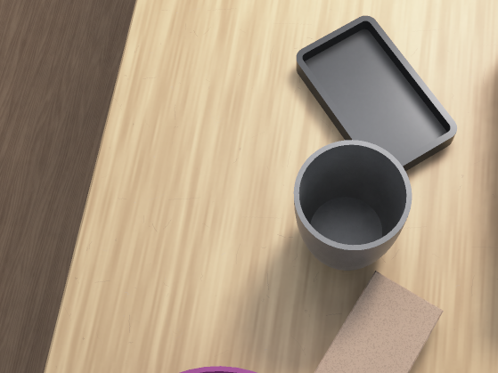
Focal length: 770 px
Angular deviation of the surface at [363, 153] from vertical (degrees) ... 1 deg
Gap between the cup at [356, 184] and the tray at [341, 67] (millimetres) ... 15 mm
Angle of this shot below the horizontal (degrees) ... 69 deg
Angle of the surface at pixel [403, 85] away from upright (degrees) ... 89 deg
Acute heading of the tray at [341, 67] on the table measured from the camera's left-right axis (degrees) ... 59 deg
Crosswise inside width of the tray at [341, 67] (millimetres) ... 61 mm
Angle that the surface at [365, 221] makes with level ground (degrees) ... 0 deg
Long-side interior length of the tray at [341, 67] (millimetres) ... 111 mm
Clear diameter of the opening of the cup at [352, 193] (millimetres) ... 66 mm
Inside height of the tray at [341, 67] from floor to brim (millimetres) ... 12 mm
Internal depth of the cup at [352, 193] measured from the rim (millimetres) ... 76 mm
